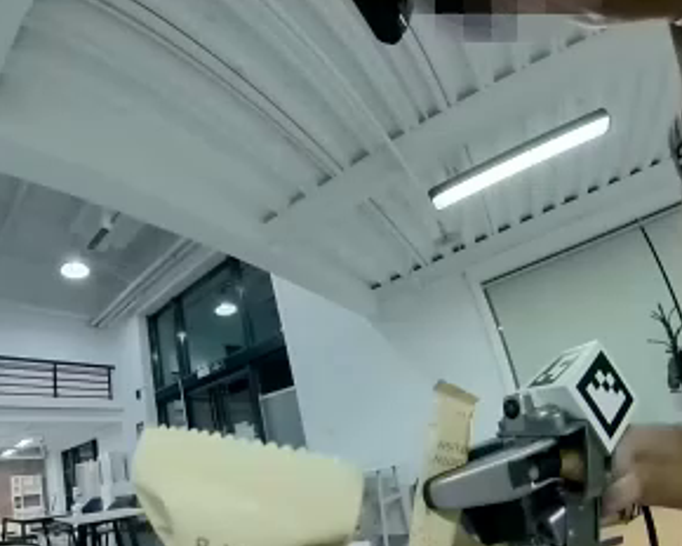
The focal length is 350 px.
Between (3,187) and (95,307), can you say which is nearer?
(3,187)

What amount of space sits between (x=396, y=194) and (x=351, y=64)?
1.133m

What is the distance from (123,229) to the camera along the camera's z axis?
17.509 ft

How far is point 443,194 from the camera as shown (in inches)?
89.75

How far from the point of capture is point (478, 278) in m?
3.888

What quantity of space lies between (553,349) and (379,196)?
7.602 feet

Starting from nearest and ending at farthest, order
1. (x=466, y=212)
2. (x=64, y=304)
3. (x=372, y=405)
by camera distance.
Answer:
(x=466, y=212) < (x=372, y=405) < (x=64, y=304)

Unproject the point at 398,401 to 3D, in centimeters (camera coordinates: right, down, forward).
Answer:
(67.9, 136.1, 384.8)

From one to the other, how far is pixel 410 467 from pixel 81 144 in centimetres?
397.6

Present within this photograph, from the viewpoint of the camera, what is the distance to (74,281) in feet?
20.899

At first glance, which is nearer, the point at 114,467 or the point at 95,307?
the point at 114,467

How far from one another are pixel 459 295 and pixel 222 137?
2.921 m

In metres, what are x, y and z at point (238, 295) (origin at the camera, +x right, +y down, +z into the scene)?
(-1.685, 0.332, 5.864)

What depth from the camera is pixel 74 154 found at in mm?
1315

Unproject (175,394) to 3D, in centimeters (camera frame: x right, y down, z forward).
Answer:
(-308.2, 222.2, 593.6)

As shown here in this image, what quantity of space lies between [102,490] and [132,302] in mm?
3900

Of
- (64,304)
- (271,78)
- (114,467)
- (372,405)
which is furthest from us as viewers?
(64,304)

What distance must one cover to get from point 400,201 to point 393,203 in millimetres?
59

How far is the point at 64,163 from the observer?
128.3cm

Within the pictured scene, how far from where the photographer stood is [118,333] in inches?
264.56

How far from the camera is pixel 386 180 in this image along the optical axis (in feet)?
7.460

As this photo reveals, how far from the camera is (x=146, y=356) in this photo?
6.360 meters

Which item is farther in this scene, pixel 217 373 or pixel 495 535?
pixel 217 373
